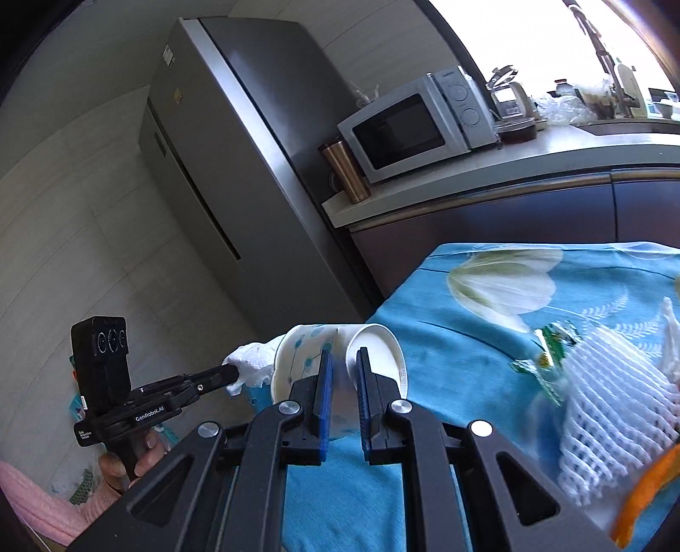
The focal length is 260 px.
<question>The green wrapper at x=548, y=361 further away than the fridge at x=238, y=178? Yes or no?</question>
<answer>no</answer>
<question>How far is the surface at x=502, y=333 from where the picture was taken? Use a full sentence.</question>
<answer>In camera coordinates, the surface at x=502, y=333 has a depth of 21.8 centimeters.</answer>
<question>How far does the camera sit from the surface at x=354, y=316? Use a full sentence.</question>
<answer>The camera is separated from the surface at x=354, y=316 by 87.8 centimeters.</answer>
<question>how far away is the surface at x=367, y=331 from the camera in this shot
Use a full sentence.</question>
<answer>The distance from the camera to the surface at x=367, y=331 is 14.4 centimeters.</answer>
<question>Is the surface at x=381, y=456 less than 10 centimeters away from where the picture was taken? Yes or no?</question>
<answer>yes</answer>
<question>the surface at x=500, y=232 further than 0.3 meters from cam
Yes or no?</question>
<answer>yes</answer>
